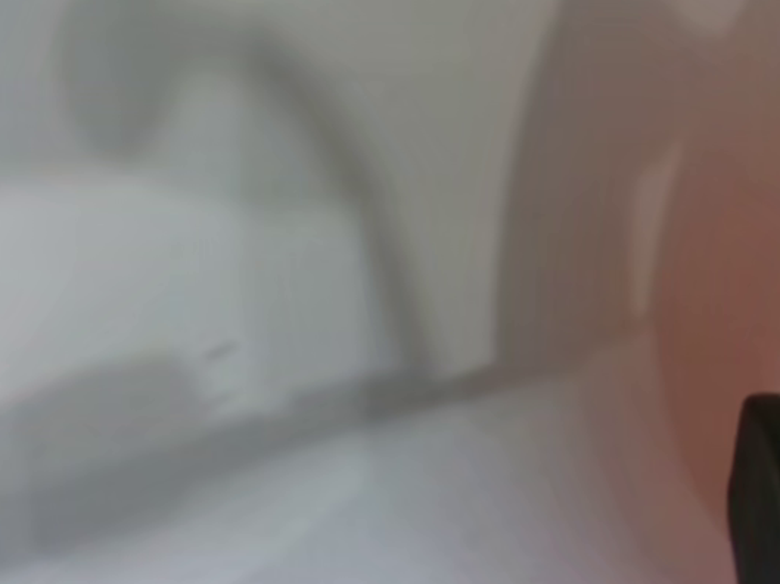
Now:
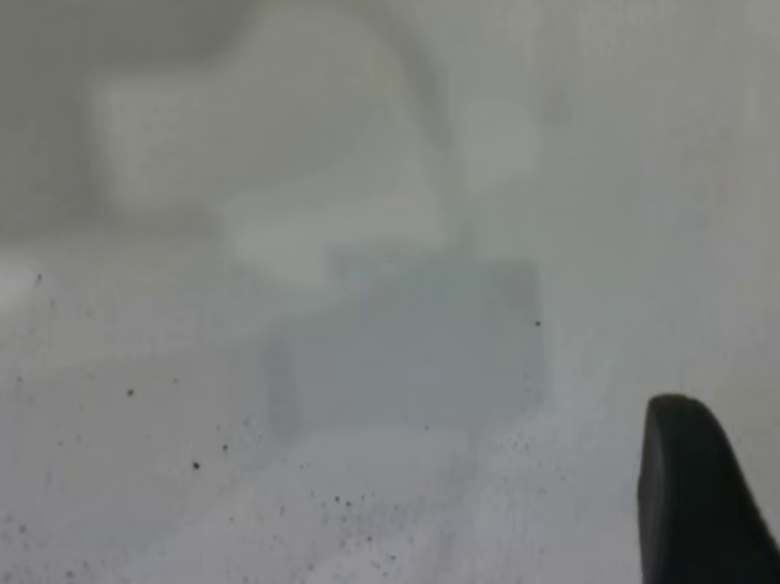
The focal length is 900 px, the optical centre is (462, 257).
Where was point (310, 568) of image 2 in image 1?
out of view
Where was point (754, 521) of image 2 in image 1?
on the gripper
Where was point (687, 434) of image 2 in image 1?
on the gripper
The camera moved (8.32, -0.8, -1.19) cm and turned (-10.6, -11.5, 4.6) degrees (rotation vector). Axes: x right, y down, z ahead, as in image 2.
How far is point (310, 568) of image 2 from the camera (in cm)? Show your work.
Same point in image 1: out of view, so can't triangulate
Depth ≈ 16.8 cm
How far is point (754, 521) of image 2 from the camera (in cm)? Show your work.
Same point in image 1: it moves with the camera, so can't triangulate
Depth ≈ 9.4 cm
